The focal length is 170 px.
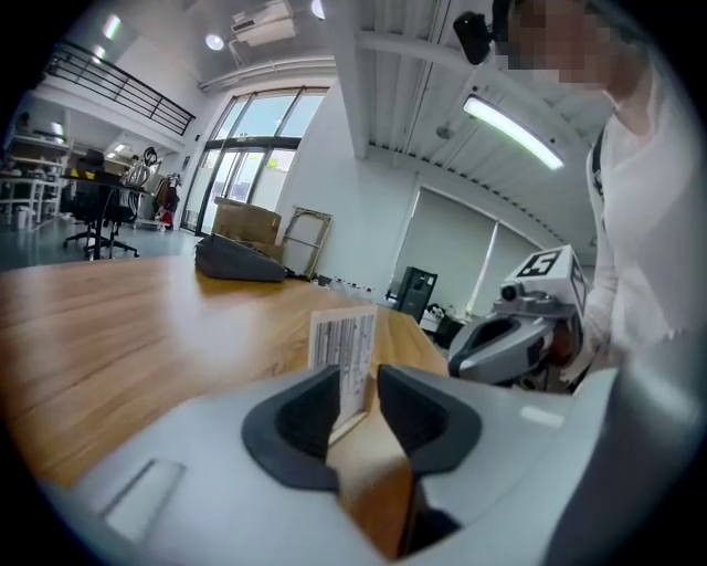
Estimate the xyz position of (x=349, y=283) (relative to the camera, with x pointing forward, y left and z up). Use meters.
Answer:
(2.817, 0.129, -0.017)

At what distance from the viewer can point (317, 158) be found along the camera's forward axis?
2593 millimetres

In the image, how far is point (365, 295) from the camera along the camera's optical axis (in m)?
2.771

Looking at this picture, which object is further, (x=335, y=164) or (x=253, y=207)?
(x=335, y=164)

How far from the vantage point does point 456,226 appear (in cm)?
268.0

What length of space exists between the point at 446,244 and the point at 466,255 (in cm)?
44.5

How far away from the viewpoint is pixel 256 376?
0.188m

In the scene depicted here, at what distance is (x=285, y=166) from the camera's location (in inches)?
115.09

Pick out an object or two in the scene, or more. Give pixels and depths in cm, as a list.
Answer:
- bar-printed card (344, 341): 14.5 cm

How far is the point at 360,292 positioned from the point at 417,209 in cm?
177.1

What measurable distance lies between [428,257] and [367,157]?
2.079 m

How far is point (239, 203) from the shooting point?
2057mm

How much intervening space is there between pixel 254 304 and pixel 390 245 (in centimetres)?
258.6

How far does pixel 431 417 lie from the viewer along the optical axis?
0.176ft

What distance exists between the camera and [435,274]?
2.199 metres

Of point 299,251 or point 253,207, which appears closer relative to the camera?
point 253,207

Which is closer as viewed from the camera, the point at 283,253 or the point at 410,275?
the point at 410,275

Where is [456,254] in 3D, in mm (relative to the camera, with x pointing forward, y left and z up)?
(2742, -1805, 504)
